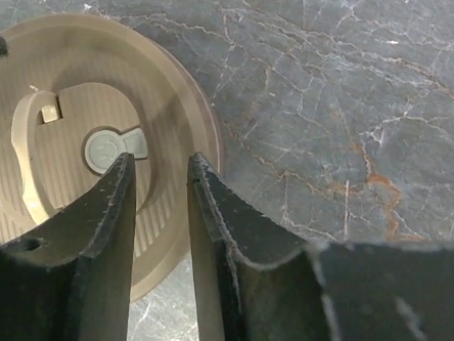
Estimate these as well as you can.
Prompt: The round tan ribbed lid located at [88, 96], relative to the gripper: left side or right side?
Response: left

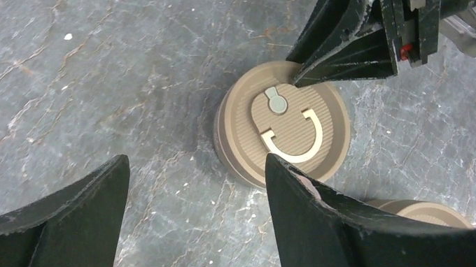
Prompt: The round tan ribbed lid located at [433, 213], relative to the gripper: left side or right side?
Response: right

